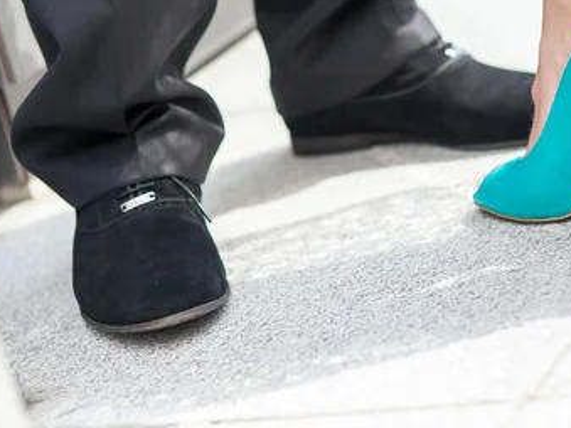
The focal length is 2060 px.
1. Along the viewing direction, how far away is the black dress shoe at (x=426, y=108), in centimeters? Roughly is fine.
Approximately 169 cm
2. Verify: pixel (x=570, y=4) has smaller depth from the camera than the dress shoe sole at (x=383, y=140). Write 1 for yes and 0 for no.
1
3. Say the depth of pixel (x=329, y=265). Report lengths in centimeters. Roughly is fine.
Approximately 151 cm
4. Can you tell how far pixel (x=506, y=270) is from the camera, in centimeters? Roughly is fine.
Approximately 143 cm
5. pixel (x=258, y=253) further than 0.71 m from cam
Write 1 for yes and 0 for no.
1
